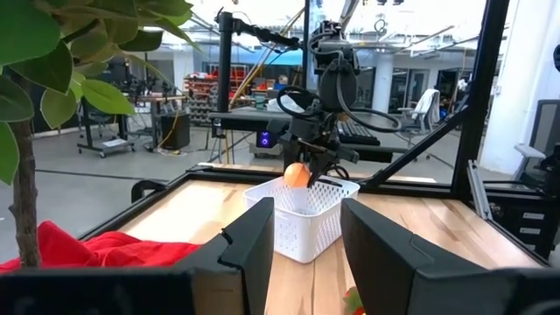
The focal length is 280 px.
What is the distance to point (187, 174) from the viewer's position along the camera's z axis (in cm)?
78.2

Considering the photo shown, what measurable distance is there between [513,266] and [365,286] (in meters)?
0.517

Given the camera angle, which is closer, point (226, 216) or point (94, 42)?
point (94, 42)

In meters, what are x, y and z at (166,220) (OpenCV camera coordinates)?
(-0.227, 0.118, 0.552)

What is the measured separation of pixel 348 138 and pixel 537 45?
351.9 centimetres

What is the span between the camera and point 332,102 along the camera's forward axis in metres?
0.468

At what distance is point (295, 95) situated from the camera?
4.240 feet

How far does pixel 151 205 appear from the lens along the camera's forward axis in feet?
2.004

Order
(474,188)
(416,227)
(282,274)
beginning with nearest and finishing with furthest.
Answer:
(282,274) < (416,227) < (474,188)

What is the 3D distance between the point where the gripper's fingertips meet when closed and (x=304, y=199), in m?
0.513

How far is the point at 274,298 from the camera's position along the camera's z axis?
36.4 cm

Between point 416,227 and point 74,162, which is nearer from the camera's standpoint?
point 416,227

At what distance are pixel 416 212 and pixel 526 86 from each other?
3694 mm

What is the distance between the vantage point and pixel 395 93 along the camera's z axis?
4643mm

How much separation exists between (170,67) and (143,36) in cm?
482.0

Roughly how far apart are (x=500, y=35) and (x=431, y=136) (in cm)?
25.6

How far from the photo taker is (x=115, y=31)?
13.1 centimetres

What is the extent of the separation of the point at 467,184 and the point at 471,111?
0.578ft

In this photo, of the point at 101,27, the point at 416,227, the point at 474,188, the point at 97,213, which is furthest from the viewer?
the point at 97,213

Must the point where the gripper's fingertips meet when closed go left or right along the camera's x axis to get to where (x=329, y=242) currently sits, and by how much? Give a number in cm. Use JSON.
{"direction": "right", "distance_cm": 7.0}

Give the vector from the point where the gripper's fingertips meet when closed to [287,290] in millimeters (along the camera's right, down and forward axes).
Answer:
(-4, 156, 269)

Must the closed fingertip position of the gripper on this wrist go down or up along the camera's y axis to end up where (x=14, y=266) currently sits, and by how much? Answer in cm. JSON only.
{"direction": "down", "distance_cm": 9.9}

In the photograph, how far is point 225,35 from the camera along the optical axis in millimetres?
1084

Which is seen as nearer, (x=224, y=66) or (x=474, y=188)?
(x=474, y=188)

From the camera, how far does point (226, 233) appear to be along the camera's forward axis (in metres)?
0.075

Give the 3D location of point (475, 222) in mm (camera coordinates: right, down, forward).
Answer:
(408, 132, 594)

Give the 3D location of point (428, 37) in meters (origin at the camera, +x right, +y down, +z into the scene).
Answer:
(2.278, -1.925, 4.389)
